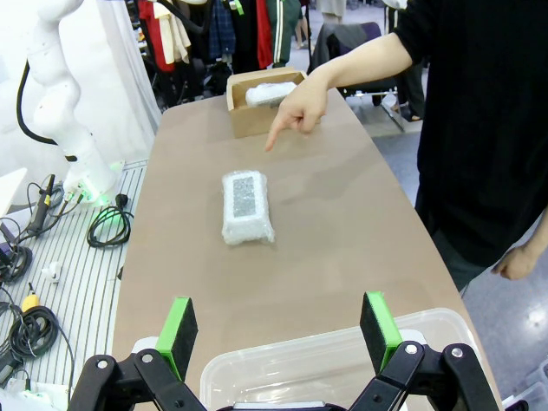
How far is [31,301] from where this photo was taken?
65.7cm

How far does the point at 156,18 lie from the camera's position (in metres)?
1.66

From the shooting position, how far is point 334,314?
1.526 ft

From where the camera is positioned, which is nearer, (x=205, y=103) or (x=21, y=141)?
(x=205, y=103)

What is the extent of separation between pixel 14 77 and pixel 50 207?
1.14m

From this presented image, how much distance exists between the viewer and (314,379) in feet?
1.30

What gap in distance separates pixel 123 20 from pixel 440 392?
7.612ft

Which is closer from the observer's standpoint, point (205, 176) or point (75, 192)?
point (205, 176)

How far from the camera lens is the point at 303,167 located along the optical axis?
0.72 metres

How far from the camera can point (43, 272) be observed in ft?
2.31

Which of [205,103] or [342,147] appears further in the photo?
[205,103]

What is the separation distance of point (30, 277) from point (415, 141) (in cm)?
246.3

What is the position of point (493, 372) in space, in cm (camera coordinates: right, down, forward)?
(98.0, 73.5, 101.9)

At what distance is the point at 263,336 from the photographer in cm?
45.3

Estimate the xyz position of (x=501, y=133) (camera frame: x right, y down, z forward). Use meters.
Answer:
(0.385, -0.125, 0.429)

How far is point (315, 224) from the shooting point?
60.0cm

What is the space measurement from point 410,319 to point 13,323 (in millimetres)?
908
